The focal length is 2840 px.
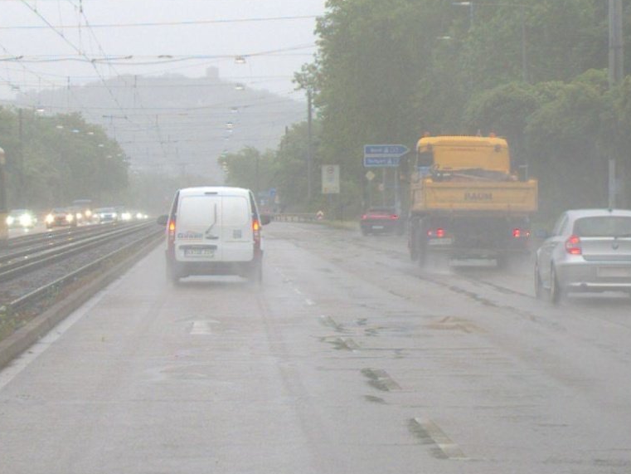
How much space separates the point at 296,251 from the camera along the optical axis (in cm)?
5031

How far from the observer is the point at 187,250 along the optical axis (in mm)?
50101

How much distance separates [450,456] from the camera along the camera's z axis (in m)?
16.7

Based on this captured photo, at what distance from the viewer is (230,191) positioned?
50.1m

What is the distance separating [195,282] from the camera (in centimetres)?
5006

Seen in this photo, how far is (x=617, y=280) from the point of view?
136 feet

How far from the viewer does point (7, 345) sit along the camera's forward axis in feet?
87.5

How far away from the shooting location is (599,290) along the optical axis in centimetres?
4128

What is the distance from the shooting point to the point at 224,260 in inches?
1969
